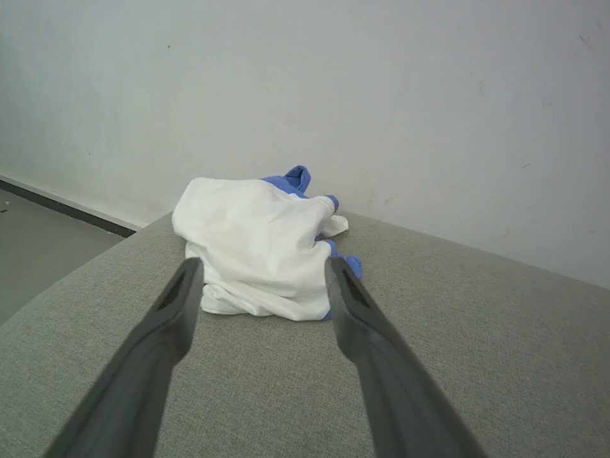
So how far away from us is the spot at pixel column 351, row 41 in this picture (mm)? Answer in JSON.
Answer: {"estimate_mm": 563}
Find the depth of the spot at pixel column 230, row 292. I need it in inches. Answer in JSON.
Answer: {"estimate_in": 11.5}
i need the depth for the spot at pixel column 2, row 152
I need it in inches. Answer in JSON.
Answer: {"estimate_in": 39.7}
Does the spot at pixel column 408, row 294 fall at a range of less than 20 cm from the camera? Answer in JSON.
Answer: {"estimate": false}
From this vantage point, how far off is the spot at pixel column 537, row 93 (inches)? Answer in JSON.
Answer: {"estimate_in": 20.5}
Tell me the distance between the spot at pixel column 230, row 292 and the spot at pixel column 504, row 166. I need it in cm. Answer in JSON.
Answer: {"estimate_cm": 54.0}
